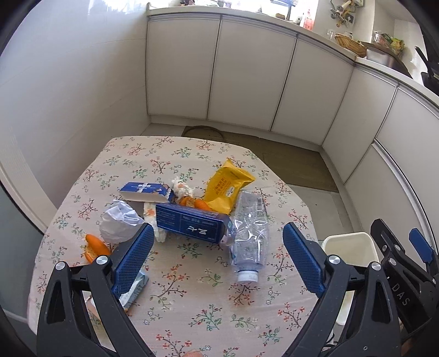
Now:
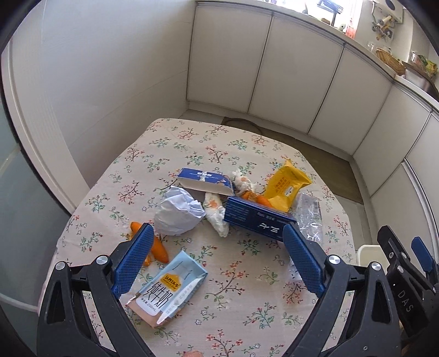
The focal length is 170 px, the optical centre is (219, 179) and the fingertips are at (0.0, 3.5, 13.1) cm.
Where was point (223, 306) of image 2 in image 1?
[167, 308]
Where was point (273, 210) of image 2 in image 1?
[200, 212]
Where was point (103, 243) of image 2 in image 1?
[67, 255]
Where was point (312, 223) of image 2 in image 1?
[255, 221]
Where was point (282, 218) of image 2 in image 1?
[207, 219]
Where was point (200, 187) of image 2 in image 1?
[138, 198]
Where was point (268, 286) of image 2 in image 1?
[211, 288]
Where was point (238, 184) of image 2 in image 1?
[175, 191]
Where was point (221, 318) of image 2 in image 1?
[166, 319]
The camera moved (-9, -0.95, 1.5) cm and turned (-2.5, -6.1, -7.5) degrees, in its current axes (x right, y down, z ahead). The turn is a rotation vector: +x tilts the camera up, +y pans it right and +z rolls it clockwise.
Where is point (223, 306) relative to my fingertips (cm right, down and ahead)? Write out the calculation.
In image 1: (167, 308)
Lens distortion: too large to triangulate
Depth ~ 20.1 cm
Right of the camera ~ 0.6 cm
Down from the camera ~ 19.0 cm
From the fingertips = (right, down, depth) - fingertips = (0.6, 19.0, 20.1) - (0.0, 3.5, 13.1) = (0.6, 15.5, 7.0) cm
Would closing now pinch that exact spot? no
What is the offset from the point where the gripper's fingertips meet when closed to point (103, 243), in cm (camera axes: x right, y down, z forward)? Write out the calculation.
In image 1: (67, 255)
Lens distortion: too large to triangulate
Depth ~ 22.4 cm
Right of the camera ~ -19.9 cm
Down from the camera ~ 11.0 cm
From the fingertips = (right, down, depth) - fingertips = (-19.9, 11.0, 22.4) - (0.0, 3.5, 13.1) = (-19.9, 7.5, 9.3) cm
Would closing now pinch that exact spot? no
